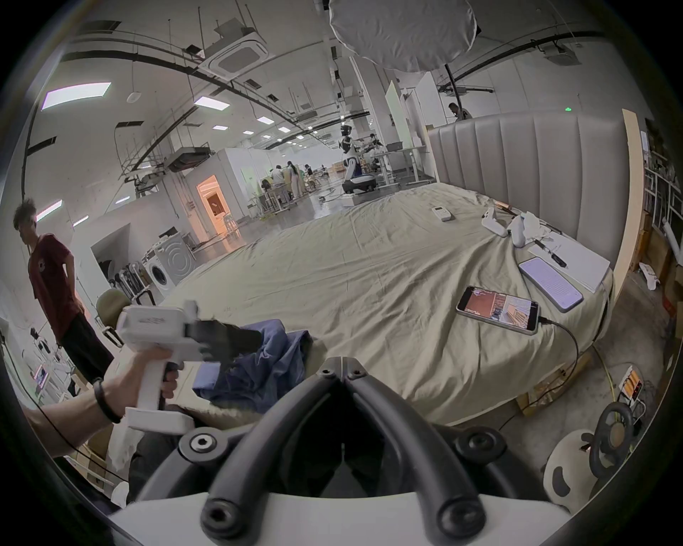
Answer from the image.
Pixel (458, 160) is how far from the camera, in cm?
77.8 centimetres.

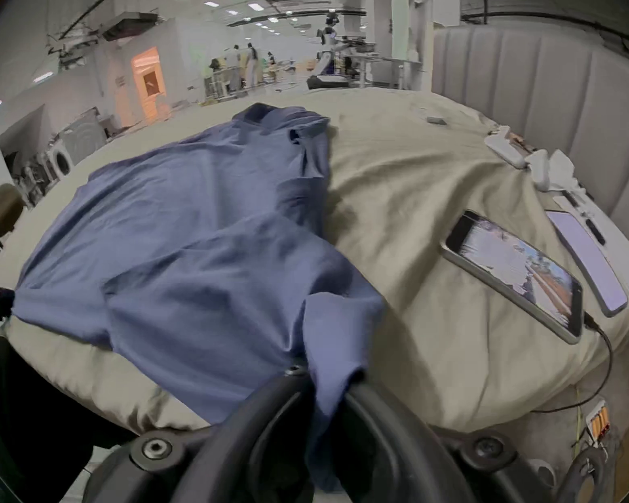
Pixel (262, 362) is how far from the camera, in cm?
11.3 centimetres.

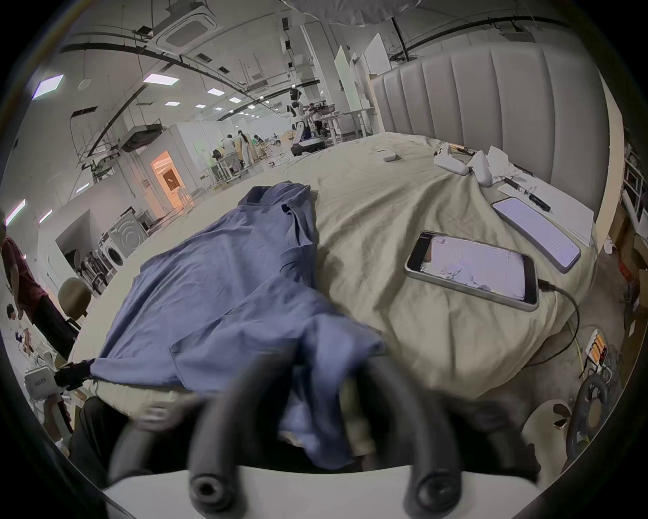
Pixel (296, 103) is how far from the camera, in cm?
295.8 centimetres.

